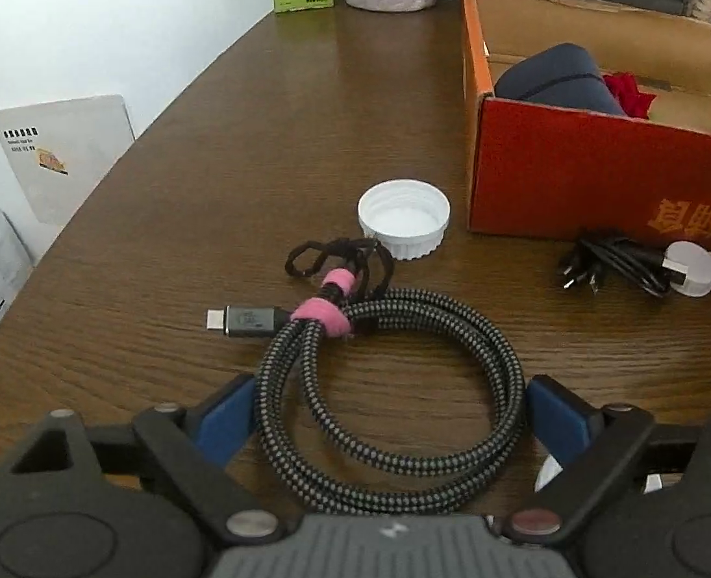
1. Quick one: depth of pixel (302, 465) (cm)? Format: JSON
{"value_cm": 13.0}
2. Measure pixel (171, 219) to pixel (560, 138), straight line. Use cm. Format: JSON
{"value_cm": 19.9}
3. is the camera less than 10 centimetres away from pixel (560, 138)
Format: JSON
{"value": false}
